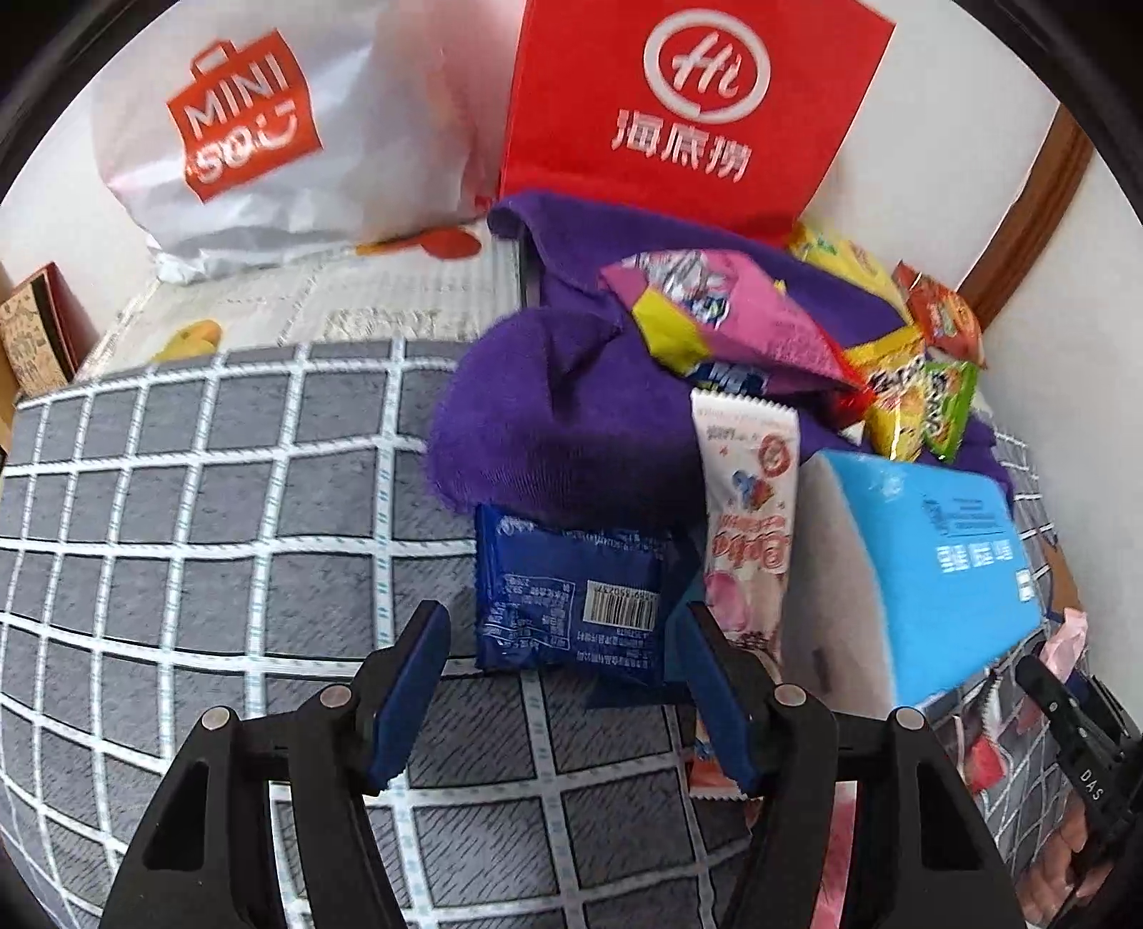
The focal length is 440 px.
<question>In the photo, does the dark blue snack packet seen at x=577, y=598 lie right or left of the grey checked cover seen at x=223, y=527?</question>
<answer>Right</answer>
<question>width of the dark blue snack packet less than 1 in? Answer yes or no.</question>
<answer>No</answer>
